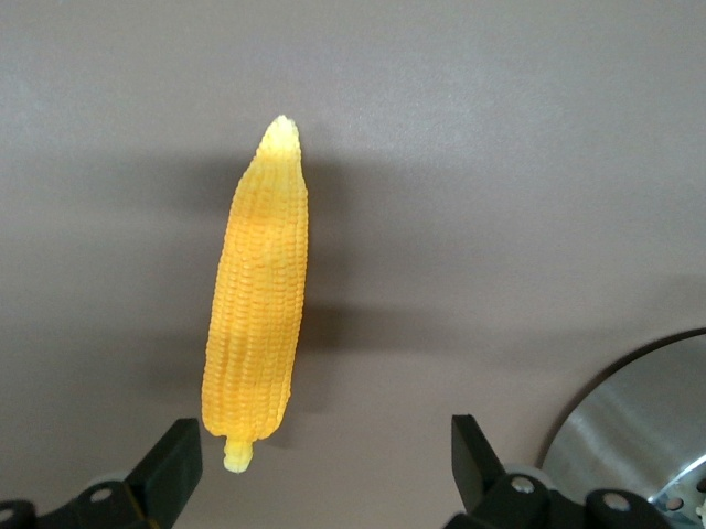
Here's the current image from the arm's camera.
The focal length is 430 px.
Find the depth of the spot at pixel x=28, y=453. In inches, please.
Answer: 11.3 in
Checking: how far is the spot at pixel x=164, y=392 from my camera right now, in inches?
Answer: 10.7 in
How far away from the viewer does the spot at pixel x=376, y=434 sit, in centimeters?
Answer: 27.8 cm
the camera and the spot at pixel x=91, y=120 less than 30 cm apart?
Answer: Yes
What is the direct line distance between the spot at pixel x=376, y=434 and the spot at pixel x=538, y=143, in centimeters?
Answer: 20.2 cm
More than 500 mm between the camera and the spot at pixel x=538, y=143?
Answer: No
